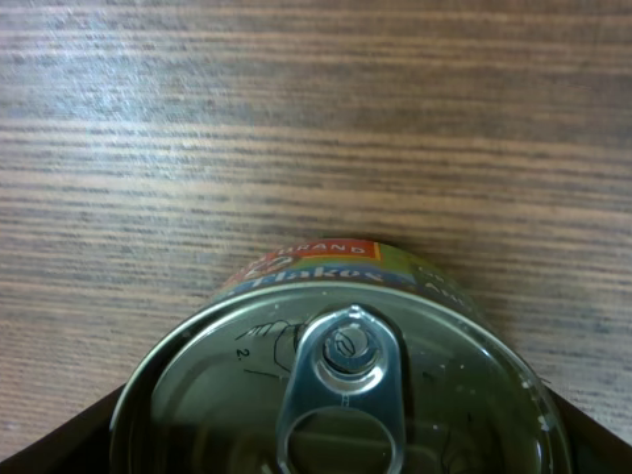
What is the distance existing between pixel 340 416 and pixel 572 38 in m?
0.081

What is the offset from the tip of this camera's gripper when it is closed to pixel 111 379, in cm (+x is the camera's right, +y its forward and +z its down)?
(-5.9, 2.2, 0.4)

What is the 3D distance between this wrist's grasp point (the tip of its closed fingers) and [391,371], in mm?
31

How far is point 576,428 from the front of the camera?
0.216ft

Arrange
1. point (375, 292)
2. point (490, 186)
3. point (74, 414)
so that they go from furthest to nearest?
point (74, 414), point (490, 186), point (375, 292)

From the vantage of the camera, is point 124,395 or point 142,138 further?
point 142,138

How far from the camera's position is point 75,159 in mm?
104

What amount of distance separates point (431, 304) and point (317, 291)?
0.018m

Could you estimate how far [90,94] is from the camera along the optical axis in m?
0.099

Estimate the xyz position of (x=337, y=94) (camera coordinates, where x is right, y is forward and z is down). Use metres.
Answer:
(0.005, 0.089, -0.030)

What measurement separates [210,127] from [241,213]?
0.067 feet

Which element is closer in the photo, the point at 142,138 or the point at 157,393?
the point at 157,393

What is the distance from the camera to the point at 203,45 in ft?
0.302

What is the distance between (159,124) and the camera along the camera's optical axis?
0.098 metres

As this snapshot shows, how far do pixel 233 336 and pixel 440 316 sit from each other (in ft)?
0.110

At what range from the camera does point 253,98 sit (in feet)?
0.303

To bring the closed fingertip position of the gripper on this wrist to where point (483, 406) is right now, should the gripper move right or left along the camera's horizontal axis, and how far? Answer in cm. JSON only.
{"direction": "right", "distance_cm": 2.4}

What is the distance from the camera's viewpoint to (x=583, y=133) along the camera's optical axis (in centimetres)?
8.2

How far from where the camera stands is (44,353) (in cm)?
11.9

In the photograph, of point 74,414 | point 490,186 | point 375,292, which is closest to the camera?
point 375,292

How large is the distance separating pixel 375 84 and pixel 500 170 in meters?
0.031

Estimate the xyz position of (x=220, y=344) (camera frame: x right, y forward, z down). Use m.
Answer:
(-0.015, 0.071, 0.018)

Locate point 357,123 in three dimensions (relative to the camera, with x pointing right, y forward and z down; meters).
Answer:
(0.009, 0.089, -0.024)

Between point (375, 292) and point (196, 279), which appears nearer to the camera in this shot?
point (375, 292)

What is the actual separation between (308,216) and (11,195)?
0.076 meters

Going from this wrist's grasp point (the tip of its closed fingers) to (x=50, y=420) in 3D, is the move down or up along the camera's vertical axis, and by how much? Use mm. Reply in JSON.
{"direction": "down", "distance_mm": 18}

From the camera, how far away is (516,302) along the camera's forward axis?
0.091 meters
